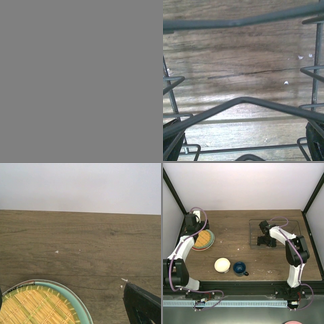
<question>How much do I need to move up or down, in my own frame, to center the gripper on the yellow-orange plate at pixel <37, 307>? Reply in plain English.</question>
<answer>The up/down offset of the yellow-orange plate at pixel <37, 307> from the tool axis, in the gripper's frame, is 14.3 centimetres down.</answer>
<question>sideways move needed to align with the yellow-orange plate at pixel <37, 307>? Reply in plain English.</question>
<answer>The TCP must translate sideways to align with the yellow-orange plate at pixel <37, 307>, by 4.7 centimetres to the left.</answer>
